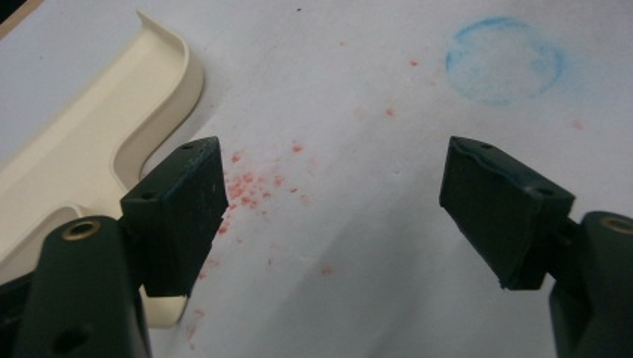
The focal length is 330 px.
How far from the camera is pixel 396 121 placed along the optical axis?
144 millimetres

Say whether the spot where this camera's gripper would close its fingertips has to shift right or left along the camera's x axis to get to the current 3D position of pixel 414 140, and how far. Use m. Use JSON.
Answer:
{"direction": "right", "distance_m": 0.037}

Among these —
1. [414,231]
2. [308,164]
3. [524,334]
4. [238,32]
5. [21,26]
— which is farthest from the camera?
[21,26]

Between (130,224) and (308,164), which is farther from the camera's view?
(308,164)

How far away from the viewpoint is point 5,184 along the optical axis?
207 millimetres

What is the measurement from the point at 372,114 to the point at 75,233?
119mm

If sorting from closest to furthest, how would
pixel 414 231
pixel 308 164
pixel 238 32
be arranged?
1. pixel 414 231
2. pixel 308 164
3. pixel 238 32

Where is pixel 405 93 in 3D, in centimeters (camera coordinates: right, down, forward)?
(4.1, -4.0, 14.8)

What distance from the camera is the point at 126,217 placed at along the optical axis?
0.072m

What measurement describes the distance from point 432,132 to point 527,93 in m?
0.041

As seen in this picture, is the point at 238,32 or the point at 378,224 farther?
the point at 238,32

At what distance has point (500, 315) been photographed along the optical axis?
104 mm

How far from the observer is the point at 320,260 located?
0.421ft

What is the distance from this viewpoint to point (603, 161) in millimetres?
113

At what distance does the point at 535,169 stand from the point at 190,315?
147 mm

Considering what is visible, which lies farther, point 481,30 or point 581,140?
point 481,30

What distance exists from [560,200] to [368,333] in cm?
7.5

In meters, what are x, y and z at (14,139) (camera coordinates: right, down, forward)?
(-0.214, -0.028, 0.227)

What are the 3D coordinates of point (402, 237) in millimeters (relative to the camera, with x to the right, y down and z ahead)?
(32, 22, 123)

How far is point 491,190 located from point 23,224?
241 mm

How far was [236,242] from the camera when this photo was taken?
142 mm

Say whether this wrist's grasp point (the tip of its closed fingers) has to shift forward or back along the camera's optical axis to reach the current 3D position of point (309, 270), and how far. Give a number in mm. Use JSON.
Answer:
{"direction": "forward", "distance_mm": 20}

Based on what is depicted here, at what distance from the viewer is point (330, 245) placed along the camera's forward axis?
0.425 ft

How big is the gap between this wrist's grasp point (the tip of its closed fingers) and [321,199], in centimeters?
3.4

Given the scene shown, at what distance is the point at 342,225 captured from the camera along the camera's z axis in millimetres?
132

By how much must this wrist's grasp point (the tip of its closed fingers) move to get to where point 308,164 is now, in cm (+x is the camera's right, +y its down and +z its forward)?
(-0.9, -0.2, 4.0)

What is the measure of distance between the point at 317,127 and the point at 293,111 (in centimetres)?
1.8
